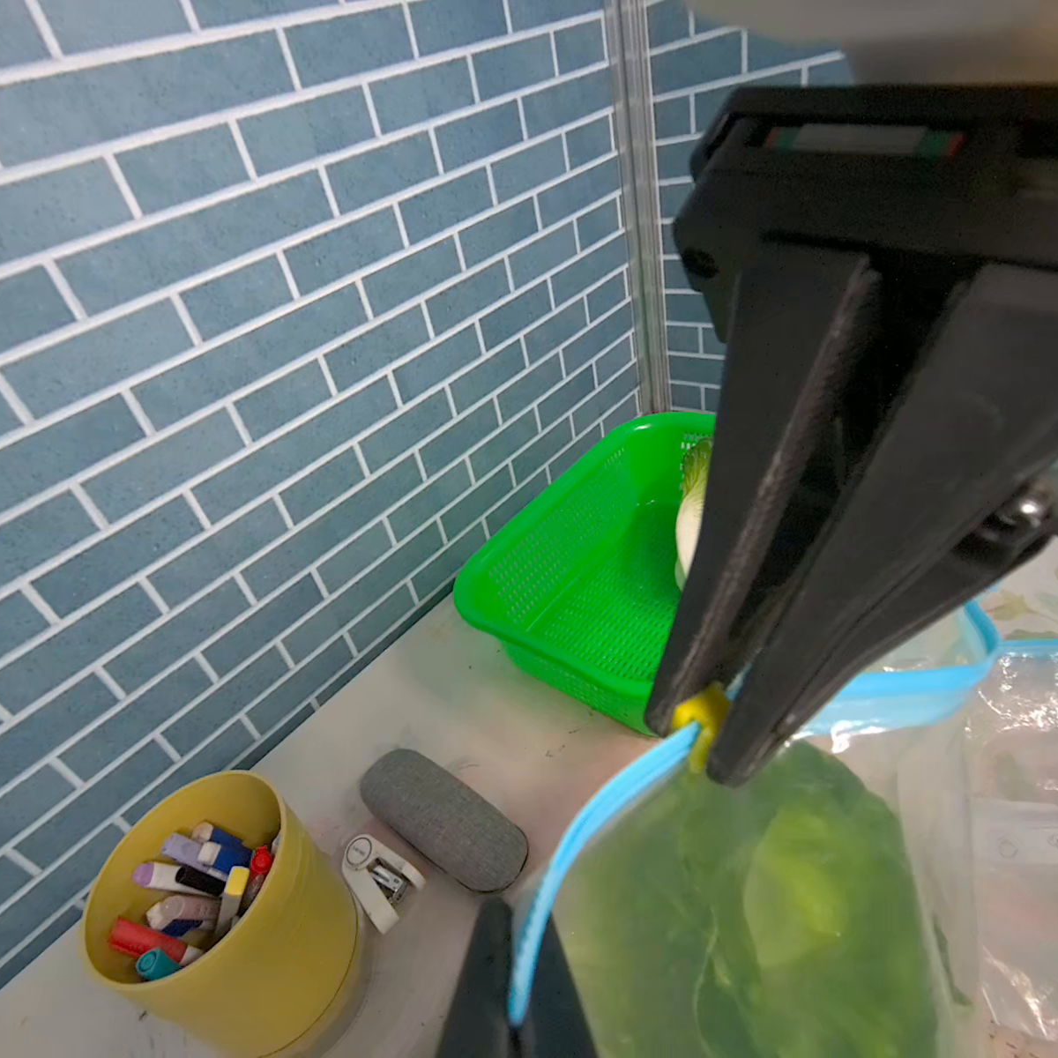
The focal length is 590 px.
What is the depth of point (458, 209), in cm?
59.3
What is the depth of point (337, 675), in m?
0.644
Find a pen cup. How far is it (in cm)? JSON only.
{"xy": [258, 997], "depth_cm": 32.5}
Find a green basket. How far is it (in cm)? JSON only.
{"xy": [569, 589], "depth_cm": 66.2}
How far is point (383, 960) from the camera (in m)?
0.418
